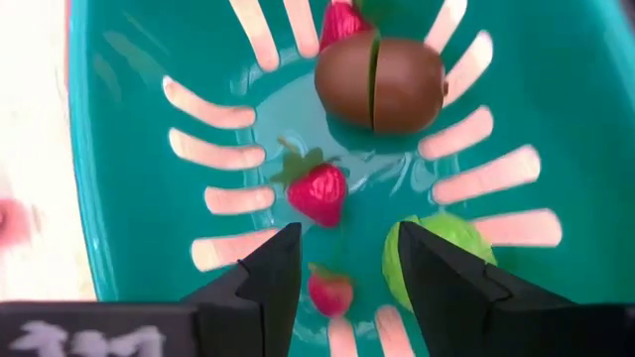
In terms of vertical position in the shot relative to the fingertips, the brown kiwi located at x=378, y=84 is further up.
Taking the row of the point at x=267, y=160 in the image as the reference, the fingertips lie below it.
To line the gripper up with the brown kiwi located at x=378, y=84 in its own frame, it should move 1.5 centimetres right and 4.6 centimetres up.
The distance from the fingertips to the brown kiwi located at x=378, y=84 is 6.7 centimetres.
